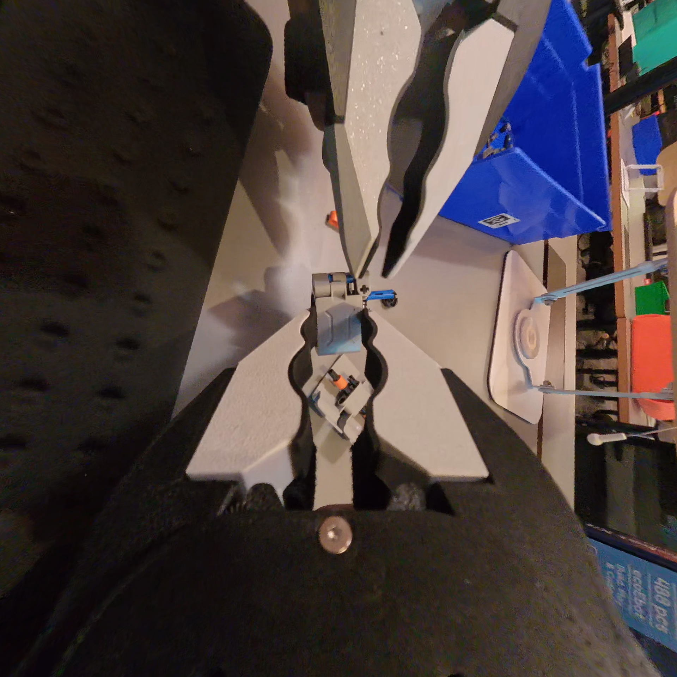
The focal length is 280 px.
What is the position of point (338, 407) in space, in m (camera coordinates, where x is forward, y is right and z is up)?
(0.211, 0.000, -0.051)

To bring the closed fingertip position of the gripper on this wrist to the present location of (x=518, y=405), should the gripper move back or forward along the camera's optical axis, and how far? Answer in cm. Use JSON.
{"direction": "forward", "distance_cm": 24.2}

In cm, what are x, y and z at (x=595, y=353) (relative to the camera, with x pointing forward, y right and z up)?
(163.6, 147.8, -8.4)

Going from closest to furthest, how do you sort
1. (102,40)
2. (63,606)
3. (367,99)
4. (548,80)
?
(63,606)
(367,99)
(102,40)
(548,80)

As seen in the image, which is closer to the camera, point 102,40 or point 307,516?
point 307,516

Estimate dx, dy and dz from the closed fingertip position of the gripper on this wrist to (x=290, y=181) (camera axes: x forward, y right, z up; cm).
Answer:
(5.1, -3.5, 9.8)

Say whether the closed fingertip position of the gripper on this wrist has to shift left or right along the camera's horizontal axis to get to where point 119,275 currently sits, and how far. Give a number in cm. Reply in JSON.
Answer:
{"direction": "left", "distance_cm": 9.7}

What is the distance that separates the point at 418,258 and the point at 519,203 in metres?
0.108

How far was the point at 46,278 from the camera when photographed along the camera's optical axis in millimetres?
112

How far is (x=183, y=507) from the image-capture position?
0.057 metres

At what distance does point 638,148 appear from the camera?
1801 millimetres

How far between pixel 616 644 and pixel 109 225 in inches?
7.42

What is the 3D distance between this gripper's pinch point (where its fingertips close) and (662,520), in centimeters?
155.5

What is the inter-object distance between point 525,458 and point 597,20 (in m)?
3.171

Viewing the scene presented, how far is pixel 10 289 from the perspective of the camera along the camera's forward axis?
0.105m

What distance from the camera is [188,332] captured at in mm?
144

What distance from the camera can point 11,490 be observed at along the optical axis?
103mm

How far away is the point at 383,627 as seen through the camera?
40 mm

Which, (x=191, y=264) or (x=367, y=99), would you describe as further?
(x=191, y=264)

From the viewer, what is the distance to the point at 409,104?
0.131 meters

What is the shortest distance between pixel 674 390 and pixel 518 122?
1.324 ft

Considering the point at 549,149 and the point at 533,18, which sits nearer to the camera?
the point at 533,18

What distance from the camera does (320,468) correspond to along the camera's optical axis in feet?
0.671

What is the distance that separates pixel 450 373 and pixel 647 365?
1.776 metres

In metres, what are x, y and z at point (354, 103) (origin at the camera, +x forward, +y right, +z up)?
(0.100, 0.006, 0.083)

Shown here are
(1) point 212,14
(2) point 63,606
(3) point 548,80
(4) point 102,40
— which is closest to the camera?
(2) point 63,606

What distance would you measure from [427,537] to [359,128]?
12.5 centimetres
